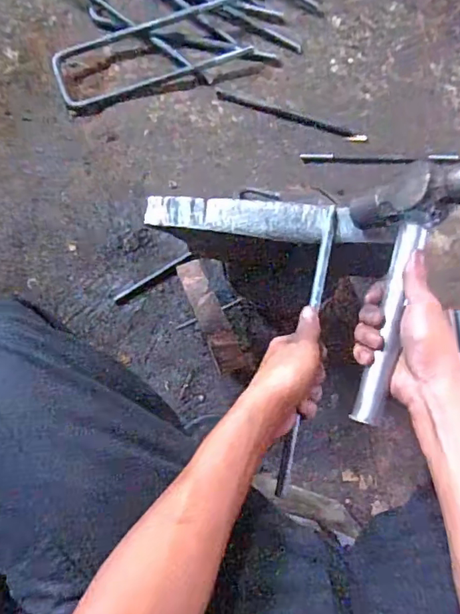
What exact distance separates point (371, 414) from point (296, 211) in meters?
0.24

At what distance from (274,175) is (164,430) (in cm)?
50.1

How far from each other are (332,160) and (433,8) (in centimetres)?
41.8

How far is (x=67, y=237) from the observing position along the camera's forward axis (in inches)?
35.57

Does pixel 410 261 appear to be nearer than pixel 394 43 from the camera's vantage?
Yes

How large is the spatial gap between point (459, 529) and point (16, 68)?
1032mm

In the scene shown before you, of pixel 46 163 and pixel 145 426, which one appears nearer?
pixel 145 426

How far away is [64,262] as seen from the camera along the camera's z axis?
2.931 feet

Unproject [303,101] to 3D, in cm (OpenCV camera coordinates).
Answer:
(14.3, -39.8, 98.3)

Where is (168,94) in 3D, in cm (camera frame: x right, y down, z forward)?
(-11.3, -39.3, 94.8)

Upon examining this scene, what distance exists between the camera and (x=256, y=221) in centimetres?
56.0

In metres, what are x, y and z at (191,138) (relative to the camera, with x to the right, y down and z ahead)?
(-0.069, -0.309, 0.935)

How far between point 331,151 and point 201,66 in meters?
0.29

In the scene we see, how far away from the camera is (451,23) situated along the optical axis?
103.7 cm

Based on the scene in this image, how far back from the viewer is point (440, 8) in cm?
104.1

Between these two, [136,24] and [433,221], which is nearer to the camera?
[433,221]

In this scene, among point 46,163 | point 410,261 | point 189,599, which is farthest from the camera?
point 46,163

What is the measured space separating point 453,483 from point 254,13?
954mm

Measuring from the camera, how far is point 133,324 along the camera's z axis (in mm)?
888

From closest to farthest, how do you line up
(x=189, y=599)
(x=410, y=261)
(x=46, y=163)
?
(x=189, y=599) → (x=410, y=261) → (x=46, y=163)

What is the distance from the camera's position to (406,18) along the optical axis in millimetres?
1018

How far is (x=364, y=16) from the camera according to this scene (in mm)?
1014

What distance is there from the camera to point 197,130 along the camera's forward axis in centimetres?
93.7
